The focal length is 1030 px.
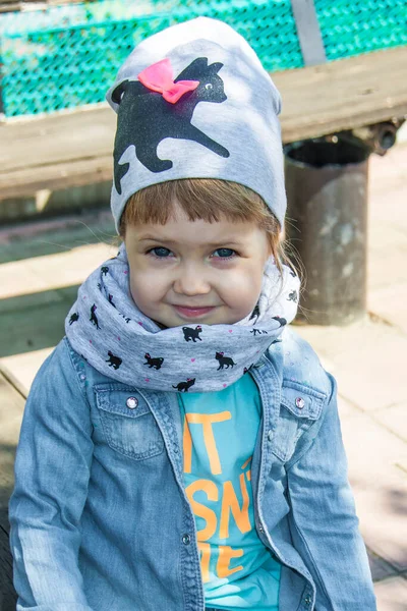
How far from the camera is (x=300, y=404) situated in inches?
81.4

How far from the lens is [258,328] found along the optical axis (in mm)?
1951

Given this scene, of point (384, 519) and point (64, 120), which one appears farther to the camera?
point (64, 120)

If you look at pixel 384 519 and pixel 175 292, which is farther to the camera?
pixel 384 519

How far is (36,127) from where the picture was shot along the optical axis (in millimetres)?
3947

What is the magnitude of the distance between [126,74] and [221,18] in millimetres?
2827

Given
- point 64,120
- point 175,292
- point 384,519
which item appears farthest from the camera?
point 64,120

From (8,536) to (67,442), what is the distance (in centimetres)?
31

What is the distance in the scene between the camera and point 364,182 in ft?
14.9

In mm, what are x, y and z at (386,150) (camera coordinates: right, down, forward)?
(825, -701, 4629)

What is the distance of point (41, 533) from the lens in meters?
1.85

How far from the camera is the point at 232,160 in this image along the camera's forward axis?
1.82m

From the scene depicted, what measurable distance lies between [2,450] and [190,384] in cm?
63

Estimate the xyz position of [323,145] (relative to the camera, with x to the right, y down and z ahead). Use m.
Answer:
(0.57, -0.76, 4.85)

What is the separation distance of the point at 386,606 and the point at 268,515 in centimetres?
105

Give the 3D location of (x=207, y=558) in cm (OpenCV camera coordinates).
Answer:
(1, 49, 201)

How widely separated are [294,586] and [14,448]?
717 millimetres

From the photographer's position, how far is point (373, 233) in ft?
18.9

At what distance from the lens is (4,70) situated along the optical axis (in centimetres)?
414

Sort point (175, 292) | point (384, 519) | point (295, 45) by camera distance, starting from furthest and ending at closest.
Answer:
point (295, 45) → point (384, 519) → point (175, 292)

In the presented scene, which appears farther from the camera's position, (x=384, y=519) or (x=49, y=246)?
(x=49, y=246)

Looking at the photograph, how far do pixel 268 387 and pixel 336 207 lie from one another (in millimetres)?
2561

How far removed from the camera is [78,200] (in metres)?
5.91
